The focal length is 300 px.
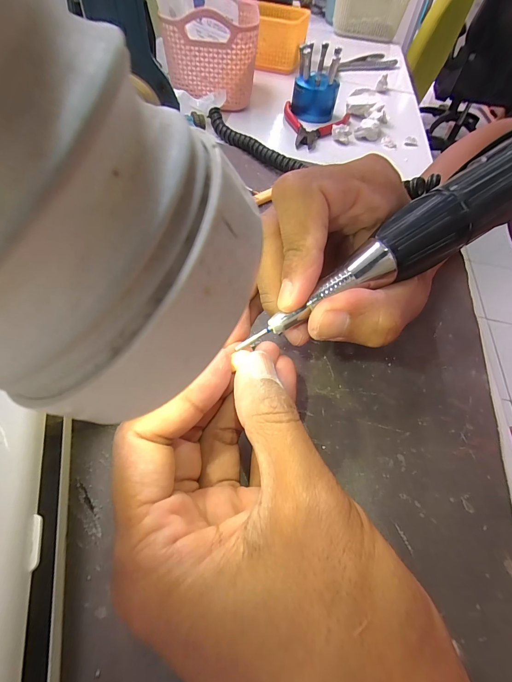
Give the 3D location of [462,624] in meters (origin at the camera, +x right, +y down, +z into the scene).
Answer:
(0.083, 0.114, 0.122)

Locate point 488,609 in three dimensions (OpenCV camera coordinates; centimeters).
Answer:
(9.6, 11.1, 12.5)

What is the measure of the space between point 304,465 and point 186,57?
1.556 ft

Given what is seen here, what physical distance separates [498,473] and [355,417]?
7.6cm

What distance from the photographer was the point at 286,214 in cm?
10.9

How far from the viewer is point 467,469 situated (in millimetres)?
159

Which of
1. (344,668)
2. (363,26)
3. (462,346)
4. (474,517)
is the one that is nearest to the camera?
(344,668)

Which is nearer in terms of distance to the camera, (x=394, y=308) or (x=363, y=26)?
(x=394, y=308)

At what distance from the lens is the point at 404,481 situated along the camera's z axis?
5.98 inches

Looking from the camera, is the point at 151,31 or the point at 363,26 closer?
the point at 151,31

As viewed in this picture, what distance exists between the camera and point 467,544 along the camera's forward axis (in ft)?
0.454

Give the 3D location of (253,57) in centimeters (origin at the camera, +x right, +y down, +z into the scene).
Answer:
(-0.3, -35.4, 38.0)

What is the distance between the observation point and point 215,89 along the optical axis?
389 mm

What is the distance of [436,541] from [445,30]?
115.9 cm

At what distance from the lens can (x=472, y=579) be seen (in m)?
0.131

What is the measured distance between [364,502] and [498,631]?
64 mm

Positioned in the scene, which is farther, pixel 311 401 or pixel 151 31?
pixel 151 31

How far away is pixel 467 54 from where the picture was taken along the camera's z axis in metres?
1.847

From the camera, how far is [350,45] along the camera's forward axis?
78.4cm

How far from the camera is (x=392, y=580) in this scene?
7.3cm

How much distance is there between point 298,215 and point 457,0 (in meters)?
1.105

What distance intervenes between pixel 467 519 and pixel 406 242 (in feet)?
0.435

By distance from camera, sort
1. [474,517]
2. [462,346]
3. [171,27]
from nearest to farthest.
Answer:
[474,517] → [462,346] → [171,27]
